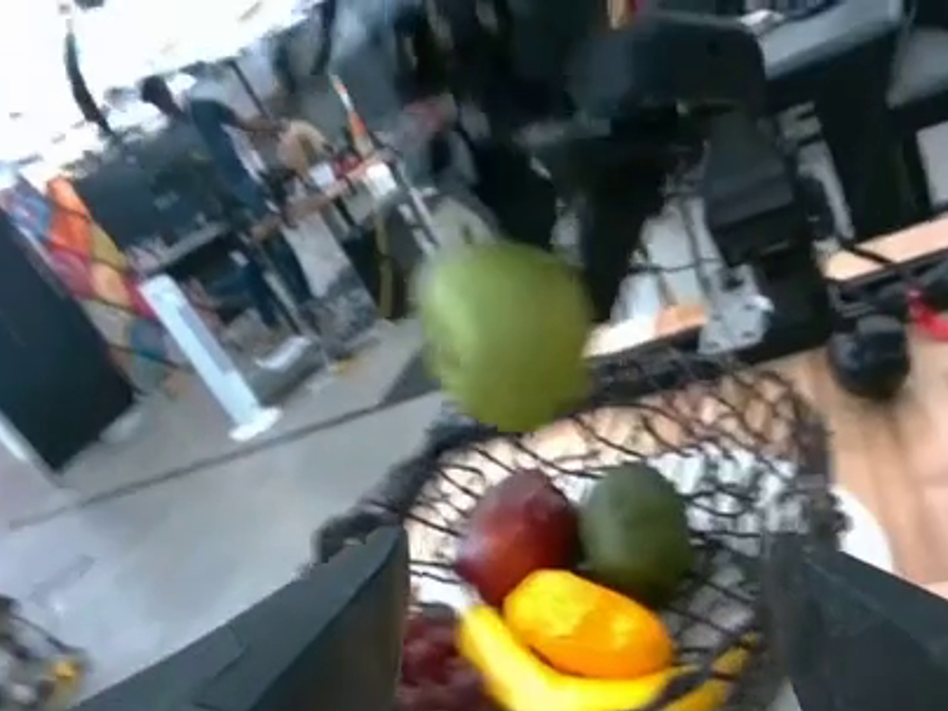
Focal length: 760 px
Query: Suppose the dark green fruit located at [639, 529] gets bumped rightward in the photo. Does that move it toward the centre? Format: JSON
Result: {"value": "no"}
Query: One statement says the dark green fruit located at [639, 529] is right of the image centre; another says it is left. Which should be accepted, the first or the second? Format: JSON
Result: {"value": "the first"}
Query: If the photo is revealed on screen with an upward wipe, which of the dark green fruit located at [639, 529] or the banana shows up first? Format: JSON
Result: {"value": "the banana"}
